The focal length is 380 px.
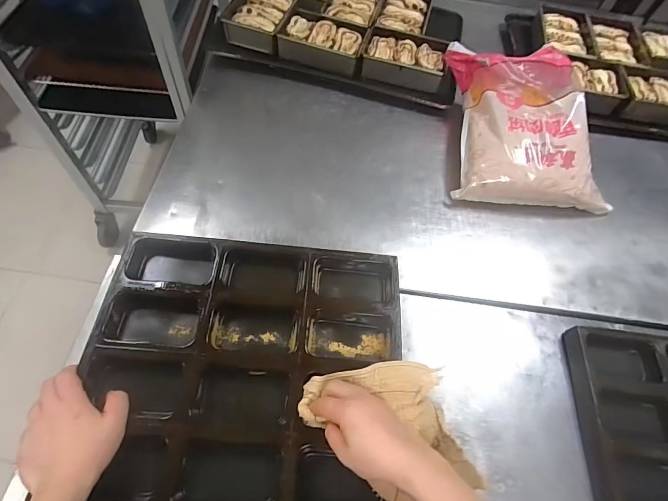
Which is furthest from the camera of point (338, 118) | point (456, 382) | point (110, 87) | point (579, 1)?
point (579, 1)

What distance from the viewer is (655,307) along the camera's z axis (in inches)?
25.39

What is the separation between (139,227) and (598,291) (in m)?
0.80

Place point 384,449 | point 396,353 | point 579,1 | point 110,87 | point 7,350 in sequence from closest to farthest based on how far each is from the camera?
point 384,449
point 396,353
point 110,87
point 7,350
point 579,1

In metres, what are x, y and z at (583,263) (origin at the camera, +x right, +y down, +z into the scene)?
(0.451, 0.024, 0.678)

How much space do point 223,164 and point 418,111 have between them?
440 millimetres

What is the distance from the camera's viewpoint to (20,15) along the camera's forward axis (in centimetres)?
89.6

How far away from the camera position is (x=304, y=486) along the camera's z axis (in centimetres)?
42.0

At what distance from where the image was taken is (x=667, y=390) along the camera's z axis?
0.58 m

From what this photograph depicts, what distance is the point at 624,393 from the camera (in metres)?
0.59

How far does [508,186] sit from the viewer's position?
70.2 cm

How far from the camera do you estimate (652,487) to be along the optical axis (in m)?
0.53

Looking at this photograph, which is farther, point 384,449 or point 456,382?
point 456,382

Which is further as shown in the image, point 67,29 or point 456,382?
point 67,29

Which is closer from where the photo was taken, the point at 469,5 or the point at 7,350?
the point at 469,5

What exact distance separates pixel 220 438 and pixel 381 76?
0.79m

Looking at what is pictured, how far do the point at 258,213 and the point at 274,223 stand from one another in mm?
38

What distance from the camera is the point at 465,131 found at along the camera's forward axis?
76.4 centimetres

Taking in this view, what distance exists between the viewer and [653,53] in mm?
917

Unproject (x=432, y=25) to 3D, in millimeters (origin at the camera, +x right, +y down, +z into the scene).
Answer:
(244, -557, 930)

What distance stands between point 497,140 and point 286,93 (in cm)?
45.3

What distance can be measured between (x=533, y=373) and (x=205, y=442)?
482 mm

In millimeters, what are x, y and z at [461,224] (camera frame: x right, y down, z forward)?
(242, -50, 714)
